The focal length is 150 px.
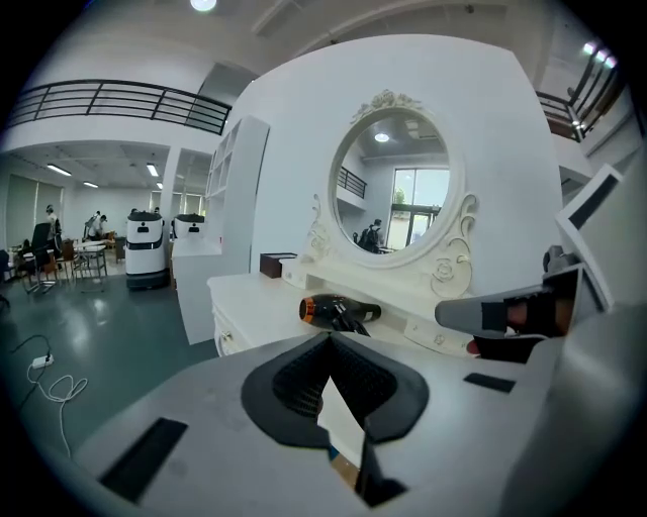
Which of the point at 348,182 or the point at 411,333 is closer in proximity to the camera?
the point at 411,333

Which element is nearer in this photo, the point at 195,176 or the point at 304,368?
the point at 304,368

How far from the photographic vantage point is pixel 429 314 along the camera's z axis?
313mm

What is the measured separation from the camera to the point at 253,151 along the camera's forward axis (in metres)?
1.010

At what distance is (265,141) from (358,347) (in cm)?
151.1

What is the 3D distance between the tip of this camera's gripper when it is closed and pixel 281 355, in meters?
0.049

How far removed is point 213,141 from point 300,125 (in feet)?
9.477

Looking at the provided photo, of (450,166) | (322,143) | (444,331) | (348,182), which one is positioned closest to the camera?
(444,331)

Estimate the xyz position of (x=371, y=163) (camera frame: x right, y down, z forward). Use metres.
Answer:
(0.178, -0.378, 0.538)

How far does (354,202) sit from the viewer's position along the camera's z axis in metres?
0.600

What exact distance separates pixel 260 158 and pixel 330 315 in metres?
1.325

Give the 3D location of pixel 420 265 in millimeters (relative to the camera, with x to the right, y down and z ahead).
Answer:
(281, 21, 420)

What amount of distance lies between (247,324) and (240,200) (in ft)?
3.433

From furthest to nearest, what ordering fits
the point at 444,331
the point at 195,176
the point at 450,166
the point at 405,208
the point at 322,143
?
the point at 195,176 > the point at 322,143 > the point at 405,208 > the point at 450,166 > the point at 444,331

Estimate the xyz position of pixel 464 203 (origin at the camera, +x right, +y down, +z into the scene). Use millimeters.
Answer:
(382, -152, 326)

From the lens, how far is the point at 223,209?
977 mm

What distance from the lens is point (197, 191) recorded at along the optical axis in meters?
2.992

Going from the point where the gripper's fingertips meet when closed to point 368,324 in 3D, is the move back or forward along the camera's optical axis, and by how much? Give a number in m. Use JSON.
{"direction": "forward", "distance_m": 0.299}

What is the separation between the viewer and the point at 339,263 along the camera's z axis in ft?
2.023

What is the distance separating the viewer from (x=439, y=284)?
37.9 centimetres

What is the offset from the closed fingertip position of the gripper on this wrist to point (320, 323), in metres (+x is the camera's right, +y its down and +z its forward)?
(-0.020, 0.093, 0.214)

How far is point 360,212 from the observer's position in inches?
23.08

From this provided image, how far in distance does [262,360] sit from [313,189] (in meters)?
0.779

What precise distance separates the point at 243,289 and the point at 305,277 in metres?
0.241

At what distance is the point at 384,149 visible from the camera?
497 mm

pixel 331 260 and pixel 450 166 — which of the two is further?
pixel 331 260

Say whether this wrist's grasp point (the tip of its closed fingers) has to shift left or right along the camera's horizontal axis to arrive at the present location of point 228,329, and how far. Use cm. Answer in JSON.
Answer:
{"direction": "left", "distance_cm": 29.8}
